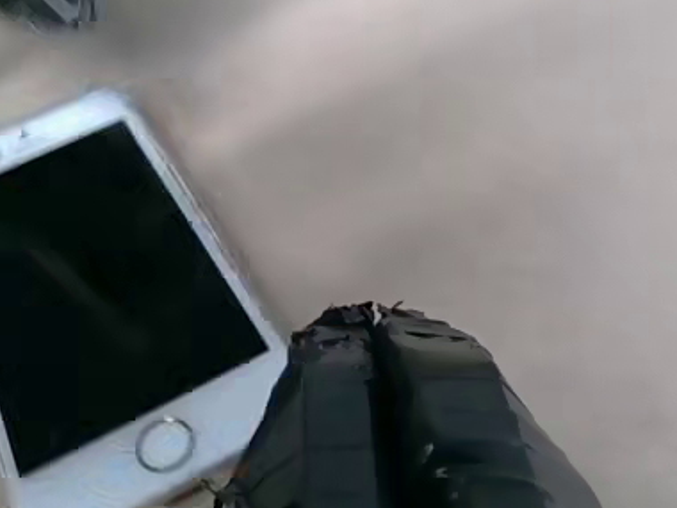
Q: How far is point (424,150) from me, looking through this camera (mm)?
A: 181 mm
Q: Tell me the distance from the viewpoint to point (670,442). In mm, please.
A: 129 mm
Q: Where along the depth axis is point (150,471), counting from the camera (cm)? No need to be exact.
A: 13 cm
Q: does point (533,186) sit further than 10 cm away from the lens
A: yes
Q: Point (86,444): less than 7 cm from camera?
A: no
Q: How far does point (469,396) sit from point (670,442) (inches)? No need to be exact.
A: 3 in
